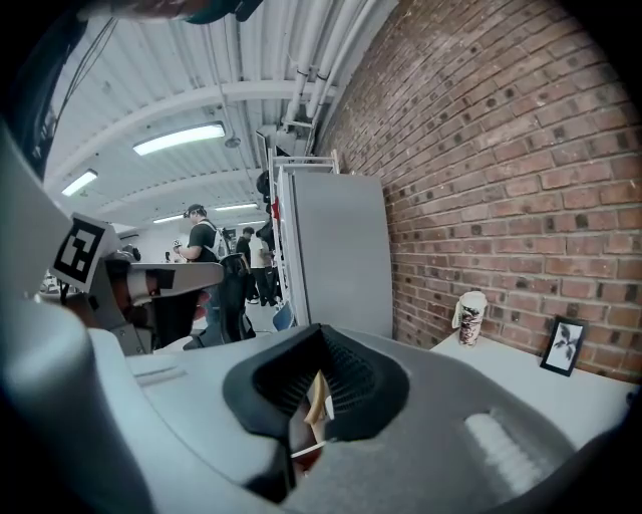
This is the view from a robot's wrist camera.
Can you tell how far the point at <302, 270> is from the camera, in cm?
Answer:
63.0 cm.
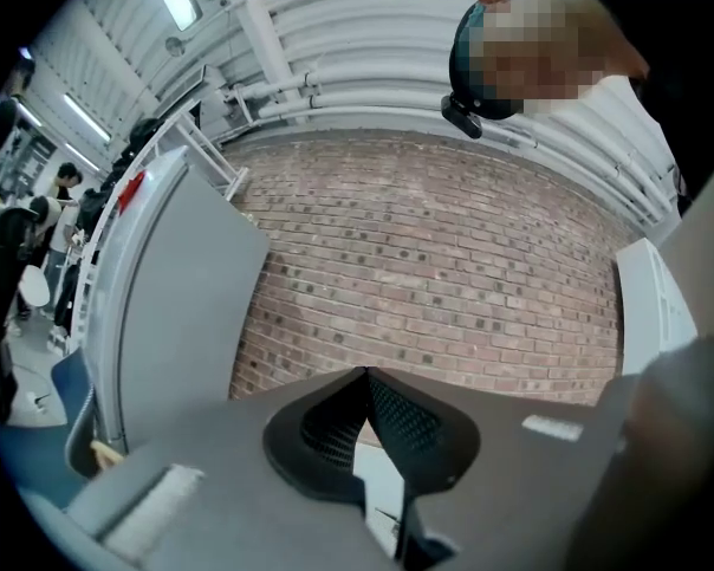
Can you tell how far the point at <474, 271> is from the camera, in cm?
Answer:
66.8 cm.
